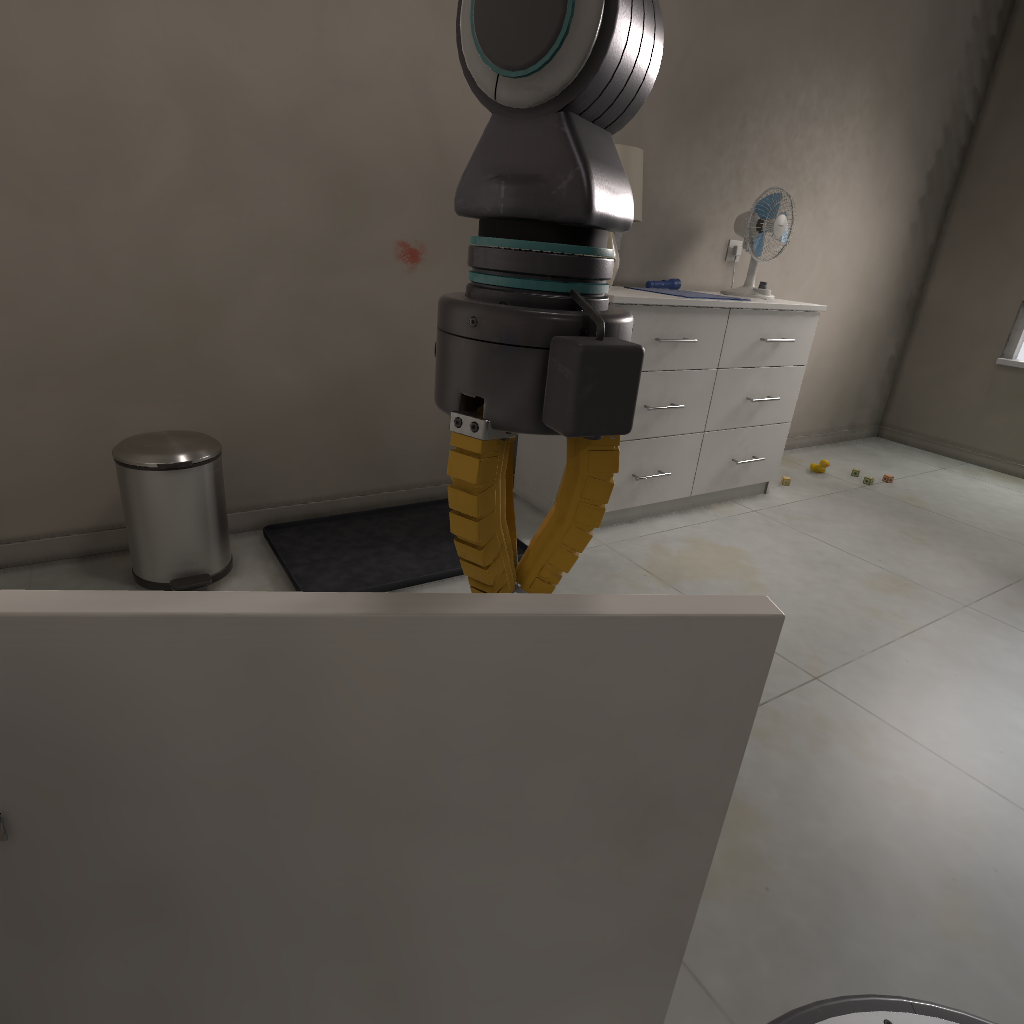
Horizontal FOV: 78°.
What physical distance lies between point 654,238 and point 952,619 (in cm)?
168.5

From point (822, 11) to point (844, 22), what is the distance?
0.15m

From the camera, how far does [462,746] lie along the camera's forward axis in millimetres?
279

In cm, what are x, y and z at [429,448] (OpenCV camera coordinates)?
(-29.7, -22.9, 226.9)

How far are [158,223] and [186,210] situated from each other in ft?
0.25

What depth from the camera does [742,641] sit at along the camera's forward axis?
0.28 m

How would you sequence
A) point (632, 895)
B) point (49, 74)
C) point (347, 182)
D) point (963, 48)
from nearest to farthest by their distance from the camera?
1. point (632, 895)
2. point (49, 74)
3. point (347, 182)
4. point (963, 48)

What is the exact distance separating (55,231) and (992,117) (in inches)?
165.57

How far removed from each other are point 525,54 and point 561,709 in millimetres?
254

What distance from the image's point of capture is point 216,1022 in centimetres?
33.3

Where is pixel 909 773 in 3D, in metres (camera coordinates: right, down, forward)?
(0.805, 0.529, 1.276)

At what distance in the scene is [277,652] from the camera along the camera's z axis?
0.813 feet

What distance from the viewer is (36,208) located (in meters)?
1.46

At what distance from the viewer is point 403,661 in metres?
0.26

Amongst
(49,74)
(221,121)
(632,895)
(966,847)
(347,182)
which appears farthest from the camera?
(347,182)

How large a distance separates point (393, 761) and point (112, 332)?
1.77 metres

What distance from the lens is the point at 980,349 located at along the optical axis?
344.5cm

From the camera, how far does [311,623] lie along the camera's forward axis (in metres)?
0.24

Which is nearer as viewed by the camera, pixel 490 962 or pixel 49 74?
pixel 490 962

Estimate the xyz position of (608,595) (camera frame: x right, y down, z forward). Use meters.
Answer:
(0.042, 0.037, 0.276)

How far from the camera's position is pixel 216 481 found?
5.402 ft

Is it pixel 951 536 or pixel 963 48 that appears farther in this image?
pixel 963 48

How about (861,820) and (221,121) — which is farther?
(221,121)
